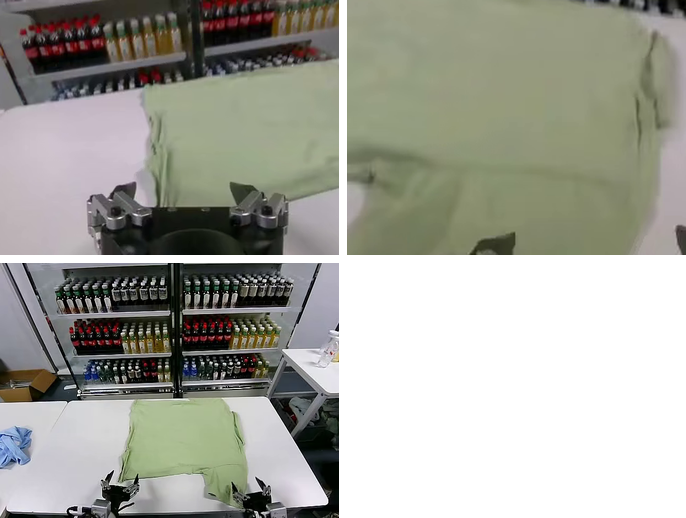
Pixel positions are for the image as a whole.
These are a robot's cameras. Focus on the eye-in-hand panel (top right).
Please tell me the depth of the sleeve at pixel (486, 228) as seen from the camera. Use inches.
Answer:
10.5 inches.
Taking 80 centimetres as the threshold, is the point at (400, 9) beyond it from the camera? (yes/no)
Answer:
No.
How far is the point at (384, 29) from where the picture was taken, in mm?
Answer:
507 millimetres.
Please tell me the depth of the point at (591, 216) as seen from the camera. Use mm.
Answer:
275 millimetres.
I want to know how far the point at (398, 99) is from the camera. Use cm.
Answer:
38.8 centimetres.
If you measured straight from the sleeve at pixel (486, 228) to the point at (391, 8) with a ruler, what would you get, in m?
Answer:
0.389 metres.
